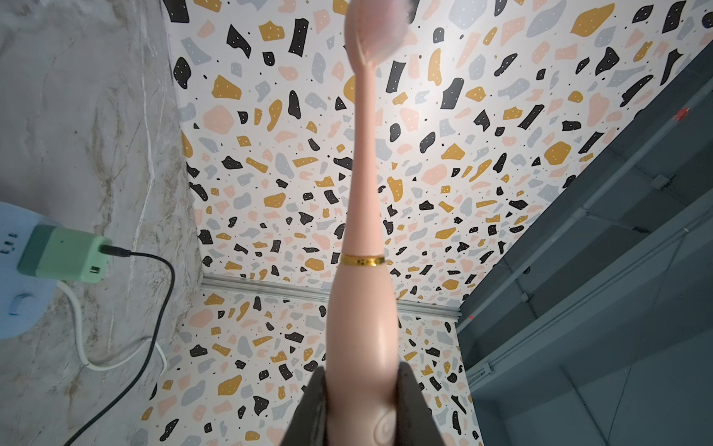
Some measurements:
Operator: The pale pink electric toothbrush at (x=364, y=312) — depth?
1) 23.8 centimetres 2) 7.5 centimetres 3) 13.4 centimetres
Robot: 2)
Operator: Is the mint-green charger block at (x=62, y=254) less than 10 centimetres out from the lens?
1) No 2) Yes
Robot: 1)
Operator: Between the pale pink electric toothbrush at (x=364, y=312) and the mint-green charger block at (x=62, y=254), how far is it?
1) 42.2 centimetres 2) 28.7 centimetres
Robot: 2)
Operator: Roughly how much farther back than the surface at (x=157, y=98) is the surface at (x=436, y=398)?
1) 15.3 centimetres 2) 43.2 centimetres 3) 25.7 centimetres 4) 72.5 centimetres
Robot: 2)
Operator: Report the depth value at the surface at (x=647, y=42).
1) 49.7 centimetres 2) 9.2 centimetres 3) 16.2 centimetres 4) 28.3 centimetres
Robot: 1)
Operator: depth check: the surface at (x=504, y=61) vs the surface at (x=123, y=295), which is farther
1) the surface at (x=123, y=295) 2) the surface at (x=504, y=61)
Robot: 2)
Operator: Please verify whether the lens is less than 100 centimetres from the surface at (x=176, y=266).
1) Yes 2) No
Robot: 1)
Operator: Need depth of the surface at (x=176, y=37) from the camera.
1) 86.0 centimetres 2) 44.8 centimetres 3) 165.1 centimetres 4) 23.4 centimetres
Robot: 2)
